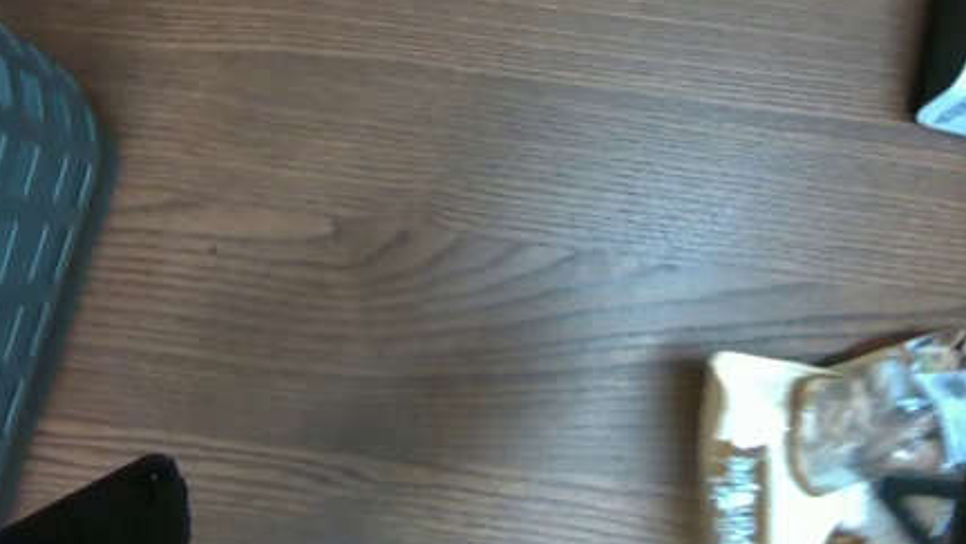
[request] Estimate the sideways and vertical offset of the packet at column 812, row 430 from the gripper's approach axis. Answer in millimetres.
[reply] 138 mm to the right and 195 mm down
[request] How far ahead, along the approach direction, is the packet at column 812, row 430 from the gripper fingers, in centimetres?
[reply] 24.1 cm
